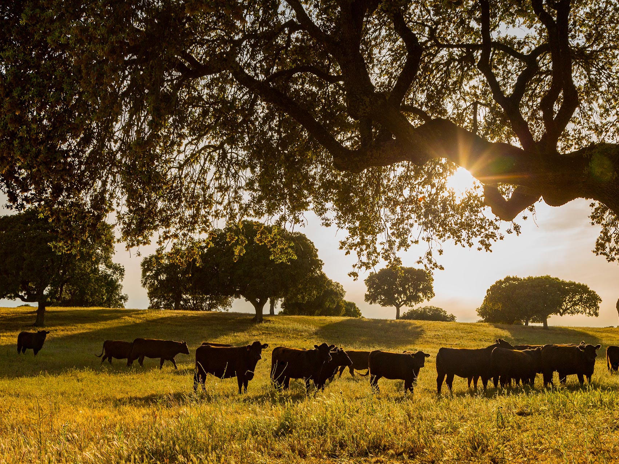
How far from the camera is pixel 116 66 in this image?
8.11 meters

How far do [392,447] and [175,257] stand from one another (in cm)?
1065

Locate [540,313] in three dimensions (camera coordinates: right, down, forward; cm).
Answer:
(3462, 1227, 6243)

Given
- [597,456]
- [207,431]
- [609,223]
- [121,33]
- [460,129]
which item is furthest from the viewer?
[609,223]

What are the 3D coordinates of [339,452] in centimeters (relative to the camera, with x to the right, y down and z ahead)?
(37, 279, 517)

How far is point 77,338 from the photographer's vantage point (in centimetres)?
3131

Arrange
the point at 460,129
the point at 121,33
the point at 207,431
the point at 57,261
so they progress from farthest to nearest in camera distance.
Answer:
1. the point at 57,261
2. the point at 460,129
3. the point at 121,33
4. the point at 207,431

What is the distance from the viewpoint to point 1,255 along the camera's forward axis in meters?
34.5

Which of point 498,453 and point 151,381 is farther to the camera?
point 151,381

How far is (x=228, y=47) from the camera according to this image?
1172 centimetres

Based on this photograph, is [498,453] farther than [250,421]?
No

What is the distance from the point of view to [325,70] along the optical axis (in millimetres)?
14437

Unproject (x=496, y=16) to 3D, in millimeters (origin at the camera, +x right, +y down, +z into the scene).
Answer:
(6028, -6988, 13406)

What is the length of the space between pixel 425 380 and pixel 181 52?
1526 cm

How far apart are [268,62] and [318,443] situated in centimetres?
1158

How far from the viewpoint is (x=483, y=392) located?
39.3ft

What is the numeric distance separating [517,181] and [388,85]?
6.81m

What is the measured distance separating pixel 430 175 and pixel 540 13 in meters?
6.40

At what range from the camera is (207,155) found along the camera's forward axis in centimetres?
1412

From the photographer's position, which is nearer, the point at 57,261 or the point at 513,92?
the point at 513,92

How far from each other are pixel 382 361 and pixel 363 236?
184 inches

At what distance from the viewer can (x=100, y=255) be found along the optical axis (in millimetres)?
39837

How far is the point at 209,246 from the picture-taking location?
15426mm
